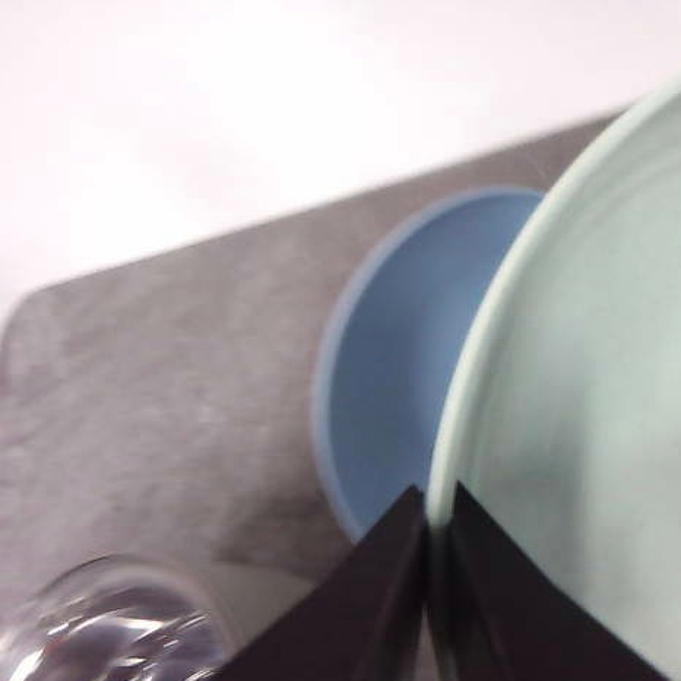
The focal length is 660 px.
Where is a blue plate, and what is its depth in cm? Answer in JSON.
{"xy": [406, 307], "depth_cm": 30.7}
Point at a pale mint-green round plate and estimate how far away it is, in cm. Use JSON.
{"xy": [665, 415], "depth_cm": 15.7}
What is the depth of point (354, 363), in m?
0.29
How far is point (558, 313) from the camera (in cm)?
13.8
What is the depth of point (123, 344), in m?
0.71
